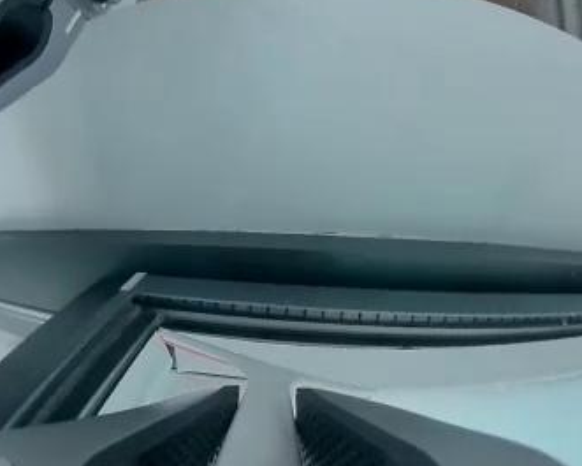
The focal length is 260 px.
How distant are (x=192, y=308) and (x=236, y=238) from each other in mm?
84

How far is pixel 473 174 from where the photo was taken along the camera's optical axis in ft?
0.851

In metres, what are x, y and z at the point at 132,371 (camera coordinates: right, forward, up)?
(-0.115, 0.159, -0.100)

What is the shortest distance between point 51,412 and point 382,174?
326 millimetres

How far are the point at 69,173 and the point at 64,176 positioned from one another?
1.2cm

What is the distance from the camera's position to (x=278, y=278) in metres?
0.255

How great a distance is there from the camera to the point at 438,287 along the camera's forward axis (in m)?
0.246

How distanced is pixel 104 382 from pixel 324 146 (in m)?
0.273

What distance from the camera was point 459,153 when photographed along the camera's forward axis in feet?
0.836

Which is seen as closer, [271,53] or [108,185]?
[271,53]

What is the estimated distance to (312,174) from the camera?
271 millimetres

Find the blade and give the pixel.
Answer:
(174, 347)

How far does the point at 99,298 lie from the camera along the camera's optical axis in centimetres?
21.4

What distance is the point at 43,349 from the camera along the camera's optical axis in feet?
0.468

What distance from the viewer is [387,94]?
0.244 metres

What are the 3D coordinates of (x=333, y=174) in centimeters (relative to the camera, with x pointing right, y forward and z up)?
(4.3, 27.0, 5.9)

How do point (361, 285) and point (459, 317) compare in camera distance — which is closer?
point (459, 317)

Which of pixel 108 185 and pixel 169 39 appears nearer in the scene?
pixel 169 39
